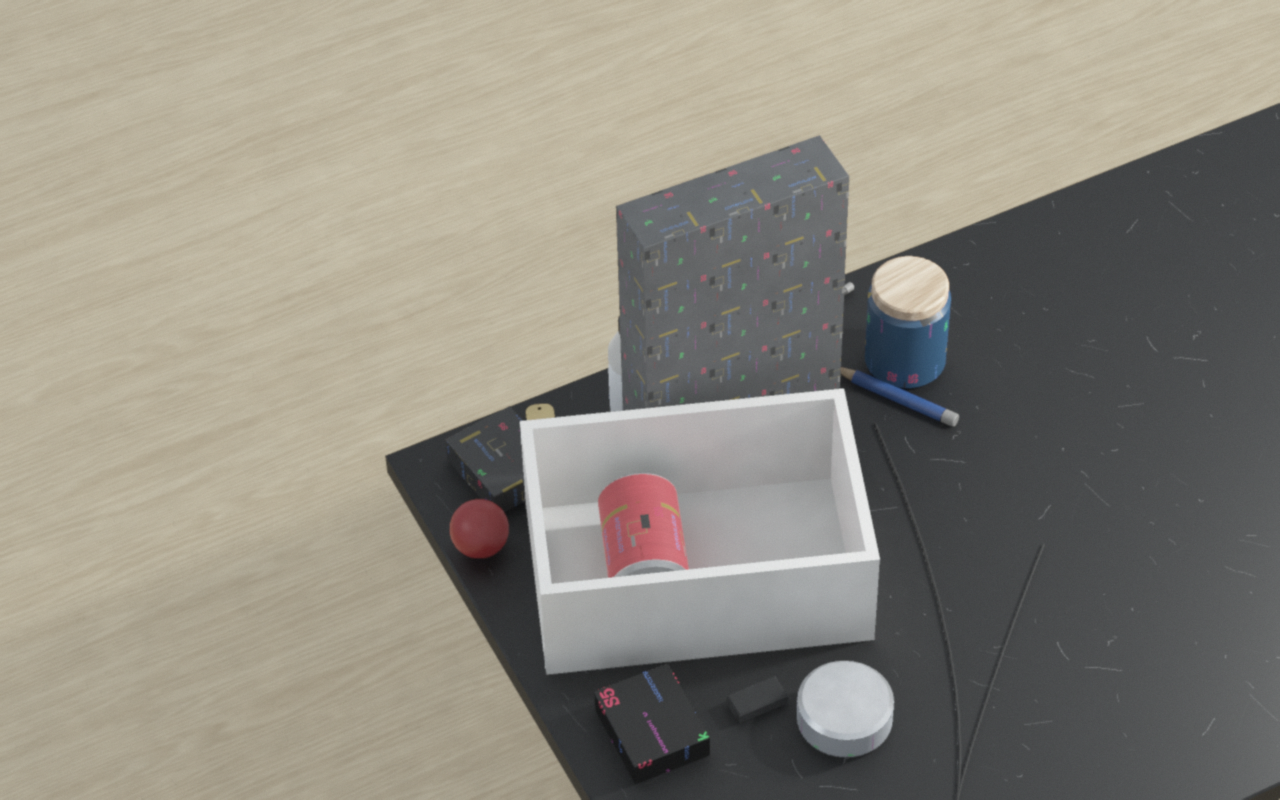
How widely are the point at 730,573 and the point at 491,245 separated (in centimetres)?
152.5

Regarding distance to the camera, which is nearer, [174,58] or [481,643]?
[481,643]

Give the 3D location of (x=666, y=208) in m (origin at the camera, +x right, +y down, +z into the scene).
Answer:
(0.023, -0.169, 2.739)

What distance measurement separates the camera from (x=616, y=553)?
282.1cm

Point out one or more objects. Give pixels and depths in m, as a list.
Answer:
- box (651, 723): 2.742 m
- ball (479, 528): 2.862 m

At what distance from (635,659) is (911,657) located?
25.0cm

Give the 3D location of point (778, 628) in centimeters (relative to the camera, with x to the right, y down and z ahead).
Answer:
(12.5, 20.6, 280.2)

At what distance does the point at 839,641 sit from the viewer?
282.8cm

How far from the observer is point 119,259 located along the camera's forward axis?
4185 mm

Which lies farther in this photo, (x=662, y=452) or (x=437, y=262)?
(x=437, y=262)

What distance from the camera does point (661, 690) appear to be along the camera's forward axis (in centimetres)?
276.5

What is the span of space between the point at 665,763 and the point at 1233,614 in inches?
21.51

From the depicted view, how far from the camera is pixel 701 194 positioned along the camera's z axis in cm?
274.9

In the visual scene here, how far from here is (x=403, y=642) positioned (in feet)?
12.34

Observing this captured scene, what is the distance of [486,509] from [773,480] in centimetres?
27.9

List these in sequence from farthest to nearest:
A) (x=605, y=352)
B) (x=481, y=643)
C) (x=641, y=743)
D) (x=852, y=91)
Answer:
(x=852, y=91) → (x=605, y=352) → (x=481, y=643) → (x=641, y=743)

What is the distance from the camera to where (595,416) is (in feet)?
9.36

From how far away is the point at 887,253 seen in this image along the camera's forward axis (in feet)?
13.67
